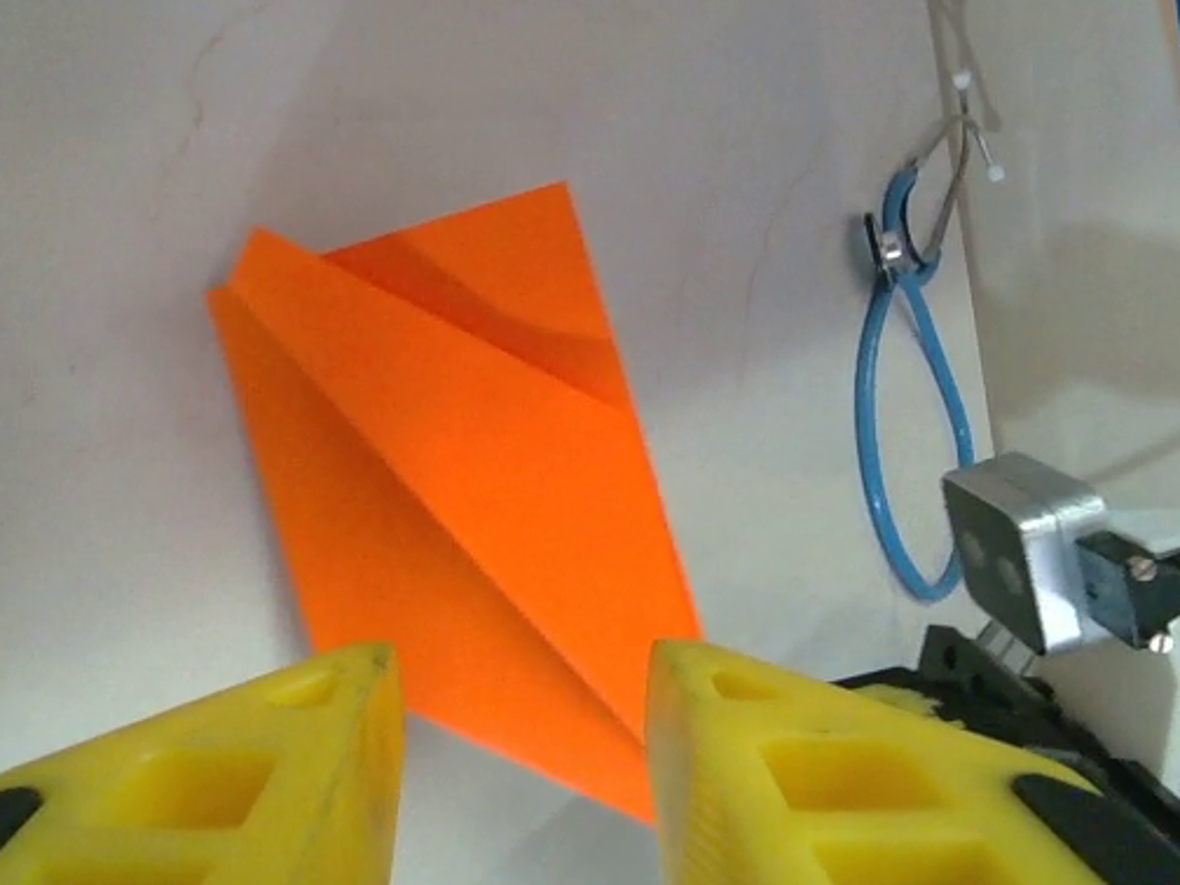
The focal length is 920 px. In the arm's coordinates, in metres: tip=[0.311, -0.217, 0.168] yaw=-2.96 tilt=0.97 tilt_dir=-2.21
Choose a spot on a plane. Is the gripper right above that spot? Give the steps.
Plane: pixel (462, 464)
Where the gripper would land: (15, 585)
Error right in the picture ≈ 0.079 m
Error up in the picture ≈ 0.025 m
Picture right, in the arm's axes = (cos(yaw), sin(yaw)) = (cos(-2.96), sin(-2.96)) = (-0.984, -0.181)
Picture up, in the arm's axes = (-sin(yaw), cos(yaw)) = (0.181, -0.984)
Move = error right × picture right + error up × picture up = 0.079 × (-0.984, -0.181) + 0.025 × (0.181, -0.984) = (-0.073, -0.039) m
Target = tip + move = (0.311, -0.217) + (-0.073, -0.039) = (0.238, -0.256) m
Distance to move = √((-0.073)² + (-0.039)²) = 0.083 m
Lined up (within 0.02 m)? 0.083 ≥ 0.02, so no
